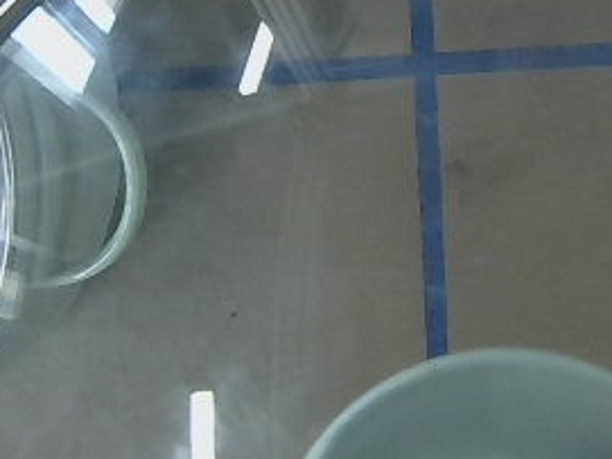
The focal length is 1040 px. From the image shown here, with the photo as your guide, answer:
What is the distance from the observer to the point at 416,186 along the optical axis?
0.46m

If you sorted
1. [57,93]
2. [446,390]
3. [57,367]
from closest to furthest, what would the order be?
[446,390]
[57,93]
[57,367]

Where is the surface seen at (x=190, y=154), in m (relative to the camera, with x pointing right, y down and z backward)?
(-0.049, -0.032, -0.454)

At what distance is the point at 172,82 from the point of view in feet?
1.47

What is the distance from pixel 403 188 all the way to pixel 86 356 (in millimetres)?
153

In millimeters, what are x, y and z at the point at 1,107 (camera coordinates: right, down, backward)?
(-63, -26, -227)

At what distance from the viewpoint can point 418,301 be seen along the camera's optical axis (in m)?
0.47

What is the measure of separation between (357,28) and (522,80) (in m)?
0.07

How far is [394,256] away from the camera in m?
0.47

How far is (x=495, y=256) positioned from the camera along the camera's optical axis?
465 millimetres

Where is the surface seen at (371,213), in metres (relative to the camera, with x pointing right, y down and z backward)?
(0.029, -0.007, -0.463)

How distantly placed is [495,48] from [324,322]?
0.14m

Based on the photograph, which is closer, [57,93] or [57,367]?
[57,93]

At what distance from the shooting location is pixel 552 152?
1.483 feet

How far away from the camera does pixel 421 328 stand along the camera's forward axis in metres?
0.47

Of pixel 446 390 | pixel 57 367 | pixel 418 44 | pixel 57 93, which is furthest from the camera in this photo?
pixel 57 367

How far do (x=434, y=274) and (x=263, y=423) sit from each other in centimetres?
10.3

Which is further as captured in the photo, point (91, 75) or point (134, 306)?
point (134, 306)

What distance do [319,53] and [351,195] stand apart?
0.06 m

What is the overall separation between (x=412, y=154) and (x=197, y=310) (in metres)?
0.12

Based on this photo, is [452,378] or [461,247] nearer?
[452,378]

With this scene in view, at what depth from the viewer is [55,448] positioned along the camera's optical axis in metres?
0.50

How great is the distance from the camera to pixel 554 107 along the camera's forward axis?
447 mm
